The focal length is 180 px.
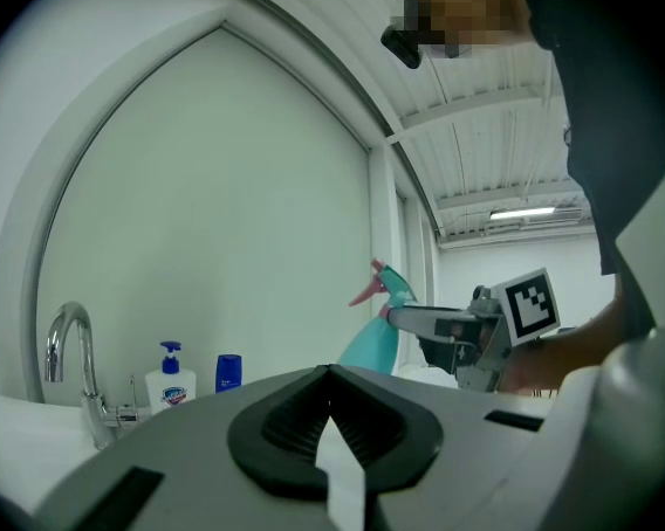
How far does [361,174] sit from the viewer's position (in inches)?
54.95

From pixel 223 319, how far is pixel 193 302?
4.08 inches

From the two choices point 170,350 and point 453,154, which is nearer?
point 170,350

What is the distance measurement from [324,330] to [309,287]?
0.235 metres

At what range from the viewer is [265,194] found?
0.654 m

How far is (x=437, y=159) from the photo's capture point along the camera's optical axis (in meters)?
1.912

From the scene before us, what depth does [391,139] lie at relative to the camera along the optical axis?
153.5cm

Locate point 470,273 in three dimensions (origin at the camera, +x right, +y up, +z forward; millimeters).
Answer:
(3020, -134, 3361)

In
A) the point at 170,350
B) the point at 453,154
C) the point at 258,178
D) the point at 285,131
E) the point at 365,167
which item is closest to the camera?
the point at 170,350

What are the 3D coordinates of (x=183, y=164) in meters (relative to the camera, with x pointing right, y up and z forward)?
(-0.459, 0.325, 0.410)

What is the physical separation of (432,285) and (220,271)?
2.879 meters

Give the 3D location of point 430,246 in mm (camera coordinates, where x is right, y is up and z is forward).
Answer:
(1634, 335, 2769)

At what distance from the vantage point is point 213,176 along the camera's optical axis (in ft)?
1.611

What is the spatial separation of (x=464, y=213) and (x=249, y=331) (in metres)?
3.877

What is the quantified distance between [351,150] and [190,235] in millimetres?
1382

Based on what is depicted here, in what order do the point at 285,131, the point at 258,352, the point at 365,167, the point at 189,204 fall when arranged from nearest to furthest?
1. the point at 189,204
2. the point at 258,352
3. the point at 285,131
4. the point at 365,167

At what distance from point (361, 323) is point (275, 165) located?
1009mm

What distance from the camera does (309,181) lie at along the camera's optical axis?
876mm

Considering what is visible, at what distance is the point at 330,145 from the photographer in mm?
1089

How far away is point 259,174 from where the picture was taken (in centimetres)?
63.9

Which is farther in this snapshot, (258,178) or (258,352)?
(258,178)

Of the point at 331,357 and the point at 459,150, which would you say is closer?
the point at 331,357

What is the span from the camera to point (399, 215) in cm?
213.1
